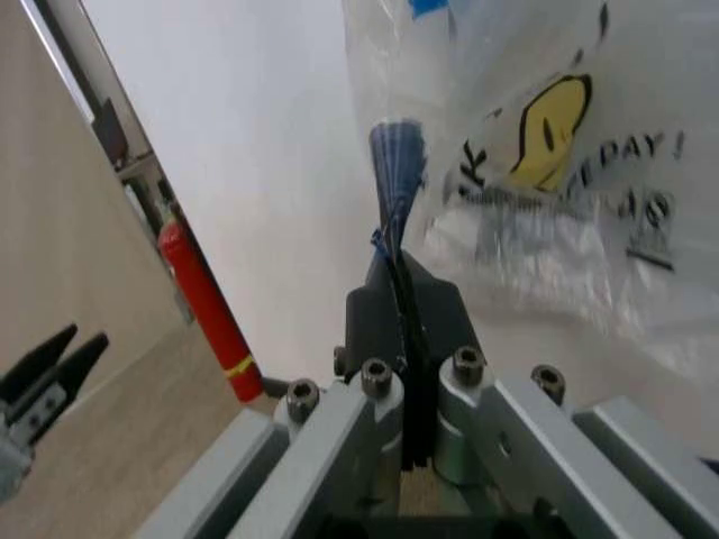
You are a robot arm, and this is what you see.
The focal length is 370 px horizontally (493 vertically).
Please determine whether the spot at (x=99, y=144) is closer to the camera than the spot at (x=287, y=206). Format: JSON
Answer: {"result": false}
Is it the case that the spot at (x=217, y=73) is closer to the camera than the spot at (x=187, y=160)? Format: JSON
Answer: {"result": true}
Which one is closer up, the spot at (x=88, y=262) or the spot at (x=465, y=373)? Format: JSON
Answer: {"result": "spot at (x=465, y=373)"}
